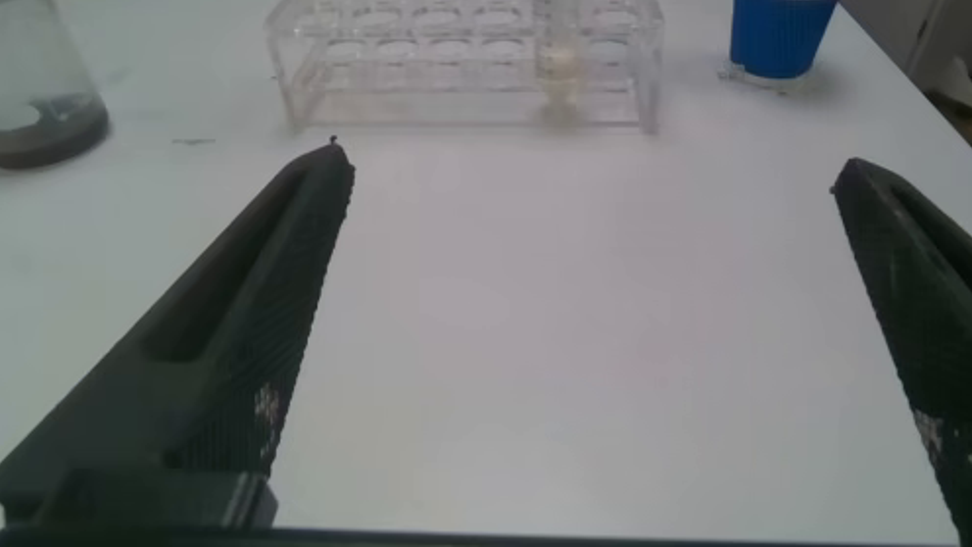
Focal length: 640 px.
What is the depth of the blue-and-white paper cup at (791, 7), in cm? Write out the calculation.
Actual span ~ 6.1 cm
Edges: (736, 5), (832, 10)
Span in pixels = sqrt((832 - 736)**2 + (10 - 5)**2) = 96 px
Distance from the camera = focal length * actual span / span in pixels = 640 * 6.1 / 96 = 40.7 cm
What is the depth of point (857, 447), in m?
0.24
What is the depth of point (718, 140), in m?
0.41
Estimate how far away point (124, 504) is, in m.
0.06
